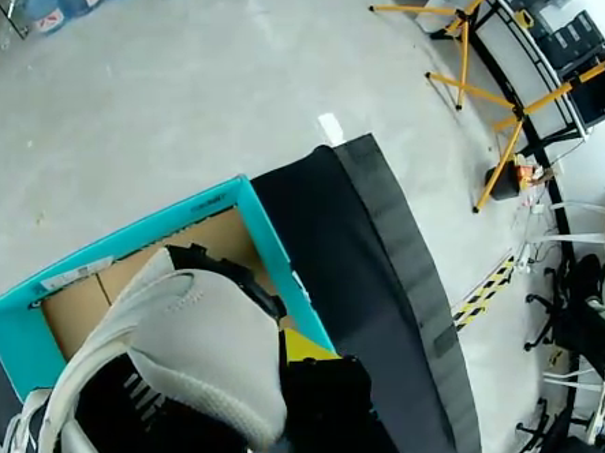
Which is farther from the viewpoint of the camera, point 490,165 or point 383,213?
point 490,165

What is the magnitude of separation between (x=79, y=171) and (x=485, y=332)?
97.28 inches

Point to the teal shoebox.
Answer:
(105, 259)

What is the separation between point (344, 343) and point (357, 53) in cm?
166.6

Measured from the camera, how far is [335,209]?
19.07 inches

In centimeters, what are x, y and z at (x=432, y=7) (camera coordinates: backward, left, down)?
(-150.5, -102.5, -160.0)

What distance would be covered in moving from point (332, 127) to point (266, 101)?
35.4 cm

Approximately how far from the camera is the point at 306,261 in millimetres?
458

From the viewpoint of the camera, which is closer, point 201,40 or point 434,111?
point 201,40

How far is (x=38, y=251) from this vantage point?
939mm

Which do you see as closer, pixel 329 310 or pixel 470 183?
pixel 329 310

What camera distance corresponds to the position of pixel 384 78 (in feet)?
5.03

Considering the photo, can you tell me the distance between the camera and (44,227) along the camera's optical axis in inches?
37.83

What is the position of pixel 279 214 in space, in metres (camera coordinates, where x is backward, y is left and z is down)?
(-0.459, 0.037, -0.019)

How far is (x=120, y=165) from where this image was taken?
1.11 m

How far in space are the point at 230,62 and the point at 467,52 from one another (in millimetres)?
2071

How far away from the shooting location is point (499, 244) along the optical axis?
1.59 meters

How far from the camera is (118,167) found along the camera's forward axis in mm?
1103
